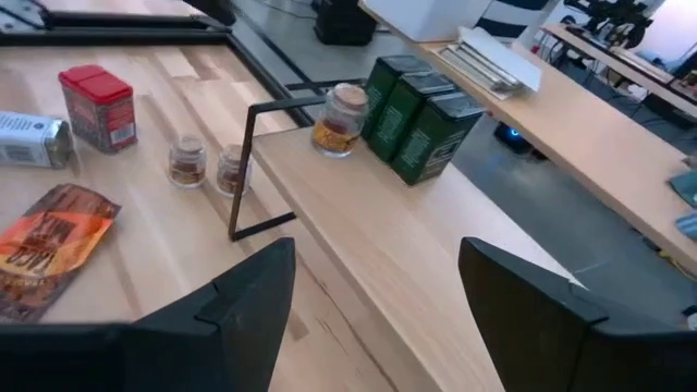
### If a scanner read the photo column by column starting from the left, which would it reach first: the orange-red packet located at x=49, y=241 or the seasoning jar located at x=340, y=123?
The orange-red packet.

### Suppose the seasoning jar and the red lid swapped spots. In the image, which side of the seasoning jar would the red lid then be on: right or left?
Right.

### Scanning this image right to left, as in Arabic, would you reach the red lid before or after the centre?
After.

